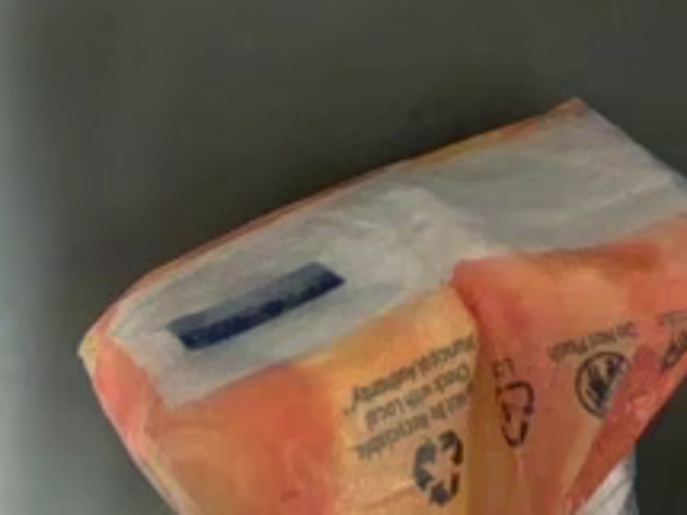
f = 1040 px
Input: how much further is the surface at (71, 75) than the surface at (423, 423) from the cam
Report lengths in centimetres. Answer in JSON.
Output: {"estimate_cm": 2.2}
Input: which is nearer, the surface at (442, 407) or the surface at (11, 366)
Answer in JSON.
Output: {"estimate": "surface at (442, 407)"}
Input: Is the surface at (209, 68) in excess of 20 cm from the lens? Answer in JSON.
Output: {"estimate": false}
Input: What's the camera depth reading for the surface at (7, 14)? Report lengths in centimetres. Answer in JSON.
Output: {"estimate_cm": 8.4}
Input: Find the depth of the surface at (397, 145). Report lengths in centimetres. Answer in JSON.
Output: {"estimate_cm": 9.6}
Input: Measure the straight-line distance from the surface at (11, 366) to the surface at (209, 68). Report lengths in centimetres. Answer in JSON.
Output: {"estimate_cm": 3.2}
